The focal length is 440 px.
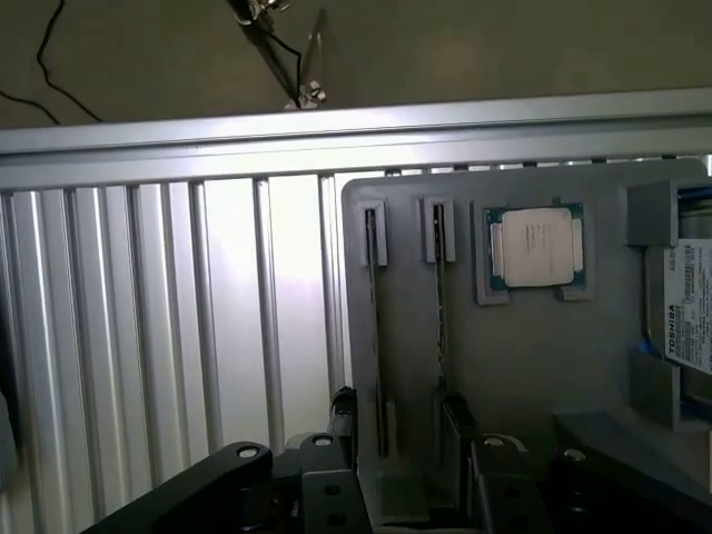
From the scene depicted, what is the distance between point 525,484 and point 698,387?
171mm

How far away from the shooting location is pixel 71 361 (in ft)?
0.89

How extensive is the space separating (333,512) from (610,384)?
230mm

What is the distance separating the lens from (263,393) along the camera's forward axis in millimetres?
269

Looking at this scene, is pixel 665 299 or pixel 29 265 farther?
pixel 29 265

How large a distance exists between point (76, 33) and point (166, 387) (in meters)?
1.28

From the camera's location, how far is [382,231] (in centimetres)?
23.1

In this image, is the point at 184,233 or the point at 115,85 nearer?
the point at 184,233

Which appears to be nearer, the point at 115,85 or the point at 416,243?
the point at 416,243

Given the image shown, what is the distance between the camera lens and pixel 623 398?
0.822ft

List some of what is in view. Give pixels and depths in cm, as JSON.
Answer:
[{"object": "processor", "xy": [534, 247], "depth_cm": 23.4}]

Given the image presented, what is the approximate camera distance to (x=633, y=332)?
248 mm

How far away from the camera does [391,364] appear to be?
0.25 metres

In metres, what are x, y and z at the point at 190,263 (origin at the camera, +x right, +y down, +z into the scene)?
(-0.100, -0.005, 0.266)

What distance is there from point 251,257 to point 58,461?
0.18 metres

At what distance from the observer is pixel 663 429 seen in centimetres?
25.3

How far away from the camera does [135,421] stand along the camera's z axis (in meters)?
0.27

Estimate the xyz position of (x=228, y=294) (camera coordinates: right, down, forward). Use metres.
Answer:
(-0.077, 0.014, 0.266)
